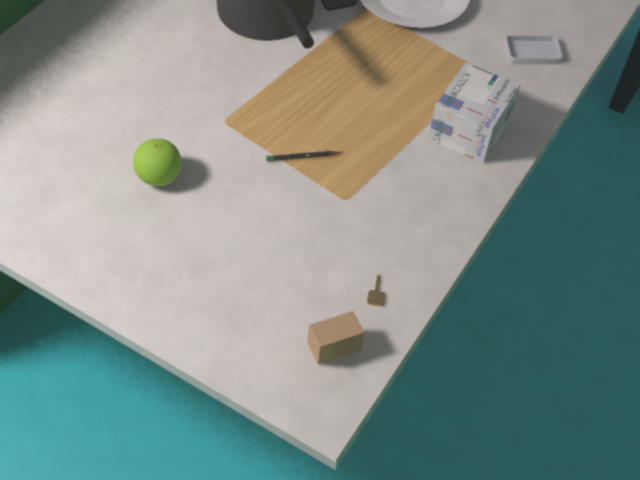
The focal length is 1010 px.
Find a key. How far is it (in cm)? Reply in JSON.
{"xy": [376, 295], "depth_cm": 159.3}
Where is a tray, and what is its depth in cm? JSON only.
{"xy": [533, 49], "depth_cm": 197.5}
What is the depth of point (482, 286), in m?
2.505
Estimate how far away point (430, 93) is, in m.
1.885
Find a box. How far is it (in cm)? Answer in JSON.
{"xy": [473, 112], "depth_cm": 173.8}
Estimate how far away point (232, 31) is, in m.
1.960
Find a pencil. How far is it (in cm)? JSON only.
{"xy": [301, 155], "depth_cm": 175.8}
